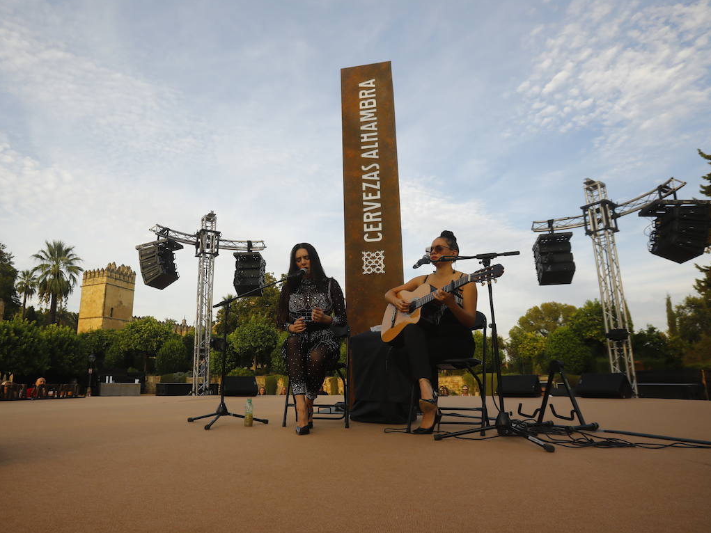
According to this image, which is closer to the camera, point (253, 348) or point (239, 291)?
point (239, 291)

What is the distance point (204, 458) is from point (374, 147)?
15.1 feet

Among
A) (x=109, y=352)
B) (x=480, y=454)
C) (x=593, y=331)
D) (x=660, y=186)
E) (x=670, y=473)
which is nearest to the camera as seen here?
(x=670, y=473)

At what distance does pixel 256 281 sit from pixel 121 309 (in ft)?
120

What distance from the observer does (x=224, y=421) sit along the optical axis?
4532 millimetres

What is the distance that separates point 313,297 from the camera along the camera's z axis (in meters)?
3.94

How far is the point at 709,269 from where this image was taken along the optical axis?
11.1 meters

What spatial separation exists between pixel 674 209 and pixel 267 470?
1541 centimetres

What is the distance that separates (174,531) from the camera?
3.74 ft

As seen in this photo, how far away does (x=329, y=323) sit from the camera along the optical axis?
3744 mm

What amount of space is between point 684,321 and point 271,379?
123ft

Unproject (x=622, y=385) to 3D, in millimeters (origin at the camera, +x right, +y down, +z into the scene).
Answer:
(6227, 2857, 10842)

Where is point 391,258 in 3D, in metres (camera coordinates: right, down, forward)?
(0.42, -0.09, 5.36)

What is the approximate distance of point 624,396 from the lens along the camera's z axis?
10964mm

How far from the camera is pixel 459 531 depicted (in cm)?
123

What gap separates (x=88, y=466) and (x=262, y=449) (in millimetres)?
972

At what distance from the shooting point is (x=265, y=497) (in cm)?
151

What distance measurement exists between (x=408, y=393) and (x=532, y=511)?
2.54 metres

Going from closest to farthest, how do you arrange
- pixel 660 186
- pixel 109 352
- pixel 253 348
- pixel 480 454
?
pixel 480 454 → pixel 660 186 → pixel 253 348 → pixel 109 352

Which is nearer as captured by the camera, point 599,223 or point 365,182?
point 365,182

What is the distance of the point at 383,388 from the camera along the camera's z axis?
161 inches

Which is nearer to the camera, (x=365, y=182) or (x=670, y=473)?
(x=670, y=473)

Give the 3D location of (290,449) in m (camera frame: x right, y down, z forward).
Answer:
(-0.41, 1.13, 2.57)
